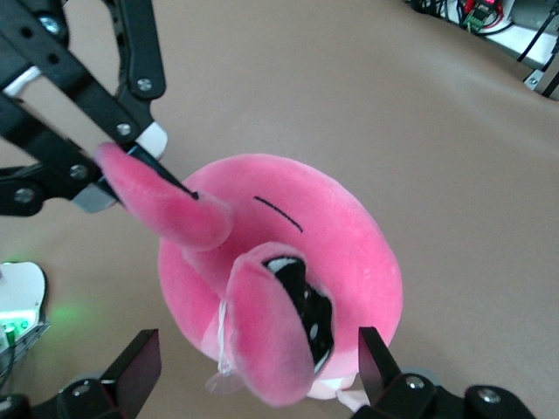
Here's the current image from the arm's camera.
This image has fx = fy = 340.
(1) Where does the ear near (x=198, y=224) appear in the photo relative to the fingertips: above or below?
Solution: Above.
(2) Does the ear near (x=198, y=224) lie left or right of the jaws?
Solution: left
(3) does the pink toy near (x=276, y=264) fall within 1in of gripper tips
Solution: No.
